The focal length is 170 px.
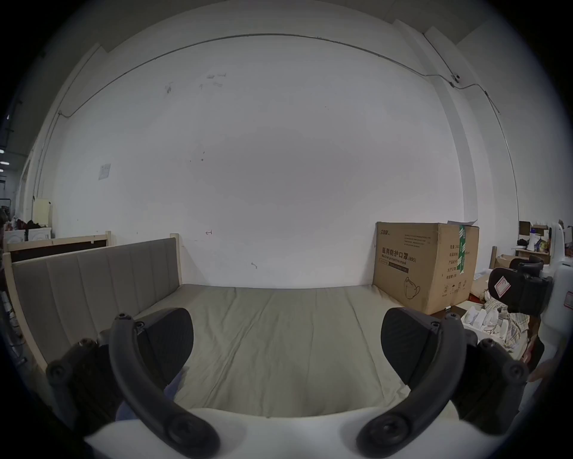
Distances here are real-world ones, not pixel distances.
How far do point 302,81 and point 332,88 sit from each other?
0.904 feet

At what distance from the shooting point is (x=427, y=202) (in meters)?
1.239

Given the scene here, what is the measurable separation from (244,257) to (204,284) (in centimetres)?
39.6

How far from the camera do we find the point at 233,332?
2.007 ft

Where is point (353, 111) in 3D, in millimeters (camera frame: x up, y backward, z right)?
(1040, -1170, 584)

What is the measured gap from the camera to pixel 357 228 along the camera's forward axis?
47.84 inches

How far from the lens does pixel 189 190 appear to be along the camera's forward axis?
3.698ft

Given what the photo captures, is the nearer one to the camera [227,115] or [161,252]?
[161,252]

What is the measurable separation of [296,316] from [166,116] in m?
1.908

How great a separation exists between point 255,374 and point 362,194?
1.281m

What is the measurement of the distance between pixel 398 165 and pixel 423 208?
1.537ft

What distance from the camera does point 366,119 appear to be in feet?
3.866

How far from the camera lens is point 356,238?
1.218m

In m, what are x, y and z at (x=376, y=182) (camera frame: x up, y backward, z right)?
(0.386, -1.207, 0.718)

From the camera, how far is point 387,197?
121.8 cm

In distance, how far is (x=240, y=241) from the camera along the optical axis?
1.166 m

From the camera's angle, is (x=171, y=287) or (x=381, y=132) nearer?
(x=171, y=287)

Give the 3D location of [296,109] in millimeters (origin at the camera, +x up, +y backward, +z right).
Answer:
(975, -1149, 78)

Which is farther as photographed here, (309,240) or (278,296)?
(309,240)

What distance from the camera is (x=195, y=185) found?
1.130 meters

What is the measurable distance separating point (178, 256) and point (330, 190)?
124.1cm
